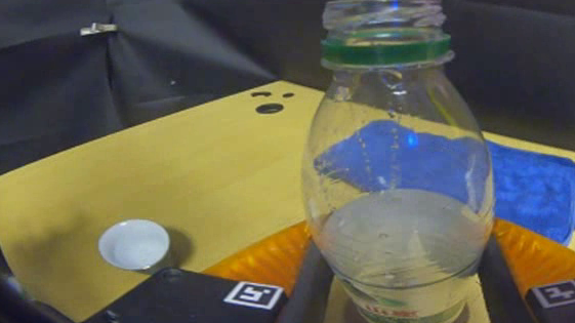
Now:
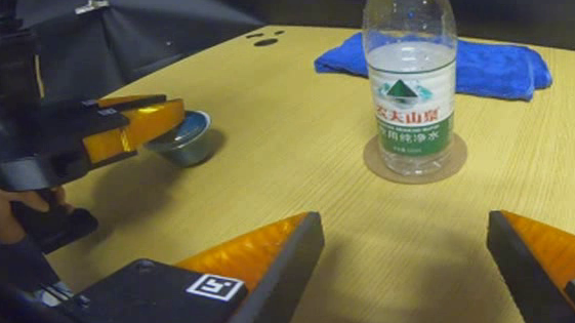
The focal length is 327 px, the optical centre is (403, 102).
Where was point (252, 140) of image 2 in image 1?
hidden
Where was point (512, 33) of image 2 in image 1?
[559, 136]
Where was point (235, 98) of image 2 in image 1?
[214, 191]
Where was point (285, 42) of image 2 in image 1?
[291, 112]
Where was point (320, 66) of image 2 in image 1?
[320, 164]
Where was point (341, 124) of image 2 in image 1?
hidden
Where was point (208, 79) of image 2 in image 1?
[194, 149]
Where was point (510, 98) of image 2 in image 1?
hidden
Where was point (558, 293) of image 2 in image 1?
on the gripper
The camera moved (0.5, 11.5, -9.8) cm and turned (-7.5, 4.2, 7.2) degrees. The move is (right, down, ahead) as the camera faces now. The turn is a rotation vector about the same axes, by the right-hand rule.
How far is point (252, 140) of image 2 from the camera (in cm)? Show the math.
In image 1: hidden, so can't triangulate
Depth ≈ 34.0 cm
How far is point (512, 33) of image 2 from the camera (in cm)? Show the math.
In image 1: (559, 136)
Lens distortion: too large to triangulate
Depth ≈ 57.5 cm
